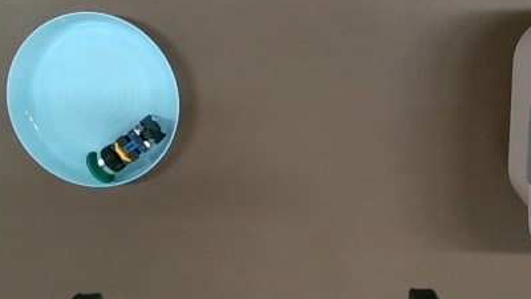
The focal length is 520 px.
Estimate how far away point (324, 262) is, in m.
0.566
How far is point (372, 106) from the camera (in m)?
0.535
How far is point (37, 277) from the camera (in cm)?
59.0
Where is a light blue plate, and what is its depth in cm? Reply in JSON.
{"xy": [89, 73], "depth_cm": 54.5}
